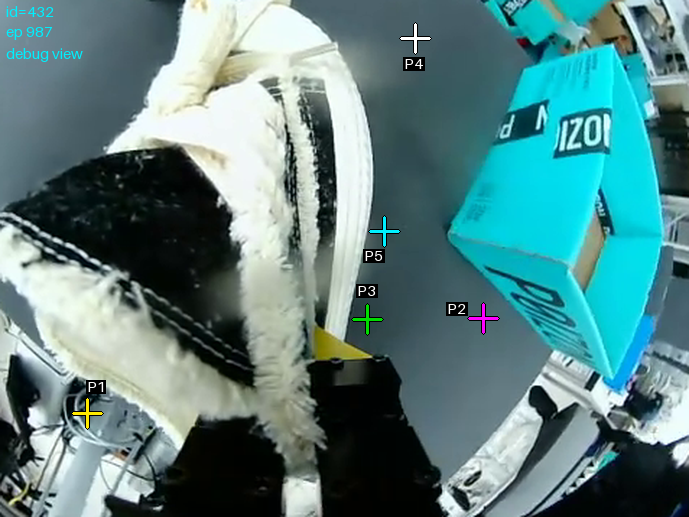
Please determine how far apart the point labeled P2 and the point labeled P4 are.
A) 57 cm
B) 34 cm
B
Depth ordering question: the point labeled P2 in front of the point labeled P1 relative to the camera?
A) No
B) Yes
B
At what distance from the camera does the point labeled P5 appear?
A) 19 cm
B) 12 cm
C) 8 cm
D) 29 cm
D
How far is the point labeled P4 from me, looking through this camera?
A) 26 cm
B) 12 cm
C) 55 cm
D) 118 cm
A
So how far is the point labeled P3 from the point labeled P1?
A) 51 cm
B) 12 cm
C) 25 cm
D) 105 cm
D
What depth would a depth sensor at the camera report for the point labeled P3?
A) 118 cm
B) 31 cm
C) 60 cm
B
